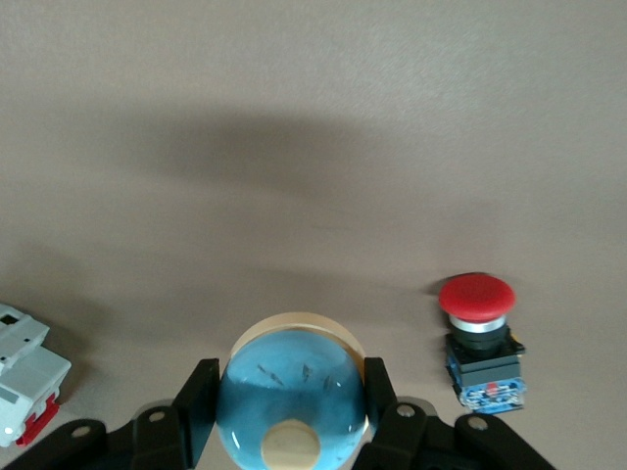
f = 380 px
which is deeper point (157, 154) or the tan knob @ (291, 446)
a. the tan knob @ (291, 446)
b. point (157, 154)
b.
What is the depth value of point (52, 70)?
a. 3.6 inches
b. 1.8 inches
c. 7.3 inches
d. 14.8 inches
c.
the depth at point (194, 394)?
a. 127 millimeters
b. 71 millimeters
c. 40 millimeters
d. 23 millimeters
a.
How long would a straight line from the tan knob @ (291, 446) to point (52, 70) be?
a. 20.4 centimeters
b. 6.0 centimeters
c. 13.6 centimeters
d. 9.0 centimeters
a.
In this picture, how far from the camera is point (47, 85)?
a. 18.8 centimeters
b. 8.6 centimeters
a.
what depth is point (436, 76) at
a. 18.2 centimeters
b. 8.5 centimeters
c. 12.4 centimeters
a.
